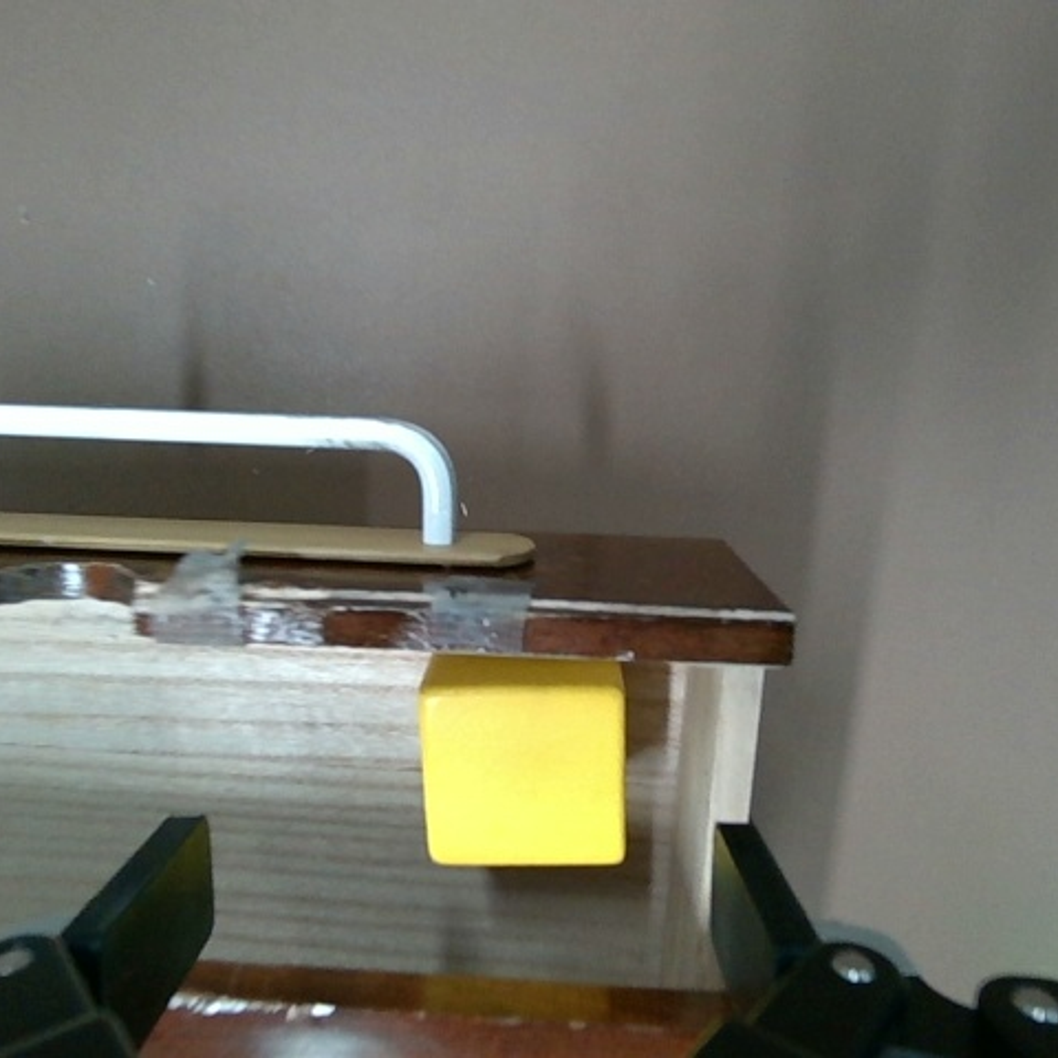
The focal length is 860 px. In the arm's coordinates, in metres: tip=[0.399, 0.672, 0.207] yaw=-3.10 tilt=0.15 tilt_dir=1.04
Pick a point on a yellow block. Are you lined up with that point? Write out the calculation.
Yellow block: at (523, 732)
Where the gripper would land: (493, 738)
Error right in the image ≈ 0.007 m
Error up in the image ≈ 0.002 m
Image right, in the arm's axes = (cos(yaw), sin(yaw)) = (cos(-3.10), sin(-3.10)) = (-0.999, -0.042)
Image up, in the arm's axes = (-sin(yaw), cos(yaw)) = (0.042, -0.999)
Move = error right · image right + error up · image up = 0.007 · (-0.999, -0.042) + 0.002 · (0.042, -0.999) = (-0.007, -0.002) m
Target = tip + move = (0.399, 0.672) + (-0.007, -0.002) = (0.392, 0.670) m
Length of the move = √((-0.007)² + (-0.002)²) = 0.007 m
Lined up (within 0.02 m)? 0.007 < 0.02, so yes
